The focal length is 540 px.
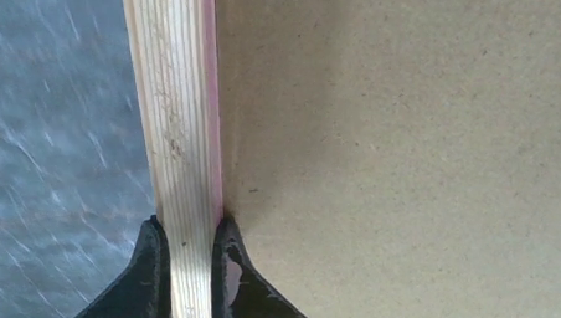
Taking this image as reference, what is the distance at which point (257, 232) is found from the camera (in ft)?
0.543

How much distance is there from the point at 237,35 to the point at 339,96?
0.092ft

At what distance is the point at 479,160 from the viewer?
14.0 centimetres

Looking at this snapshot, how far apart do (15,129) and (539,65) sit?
0.133 metres

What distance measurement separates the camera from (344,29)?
119 millimetres

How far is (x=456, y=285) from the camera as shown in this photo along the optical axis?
0.172m

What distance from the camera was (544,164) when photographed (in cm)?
13.9

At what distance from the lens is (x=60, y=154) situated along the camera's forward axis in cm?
15.1

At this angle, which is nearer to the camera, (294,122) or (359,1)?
(359,1)

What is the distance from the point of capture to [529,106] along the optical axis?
12.9 cm

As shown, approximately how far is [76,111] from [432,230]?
104mm

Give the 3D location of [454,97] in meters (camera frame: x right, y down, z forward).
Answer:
(0.039, -0.014, 0.129)

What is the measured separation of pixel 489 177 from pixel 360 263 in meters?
0.048

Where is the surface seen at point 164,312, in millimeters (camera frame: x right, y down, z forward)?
(-19, 25, 84)

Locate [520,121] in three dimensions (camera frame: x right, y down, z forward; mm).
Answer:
(54, -9, 132)

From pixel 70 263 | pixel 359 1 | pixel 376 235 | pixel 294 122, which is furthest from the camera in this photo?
pixel 70 263

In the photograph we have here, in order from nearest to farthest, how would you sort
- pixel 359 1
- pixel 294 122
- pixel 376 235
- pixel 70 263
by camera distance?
pixel 359 1, pixel 294 122, pixel 376 235, pixel 70 263

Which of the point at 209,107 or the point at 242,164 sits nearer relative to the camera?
the point at 209,107

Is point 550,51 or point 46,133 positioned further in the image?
point 46,133

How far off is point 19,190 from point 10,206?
11mm

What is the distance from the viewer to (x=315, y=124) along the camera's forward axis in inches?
5.38

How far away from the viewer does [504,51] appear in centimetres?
12.0

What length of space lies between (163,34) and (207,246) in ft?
0.156
